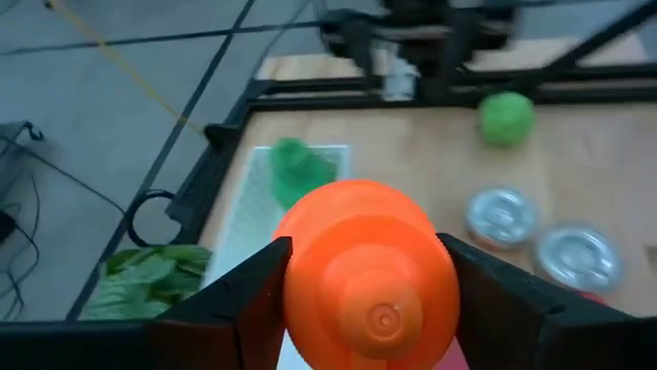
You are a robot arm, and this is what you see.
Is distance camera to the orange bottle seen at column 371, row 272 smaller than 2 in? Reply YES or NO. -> NO.
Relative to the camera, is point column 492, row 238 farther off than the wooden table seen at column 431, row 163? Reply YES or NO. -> NO.
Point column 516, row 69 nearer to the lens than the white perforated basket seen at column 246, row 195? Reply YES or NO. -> NO.
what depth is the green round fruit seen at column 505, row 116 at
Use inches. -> It's roughly 18.8 in from the lens.
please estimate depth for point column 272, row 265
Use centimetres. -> Somewhere near 8.2 cm.
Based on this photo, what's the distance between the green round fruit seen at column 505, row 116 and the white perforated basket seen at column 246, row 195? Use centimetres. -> It comes to 38.5 cm.
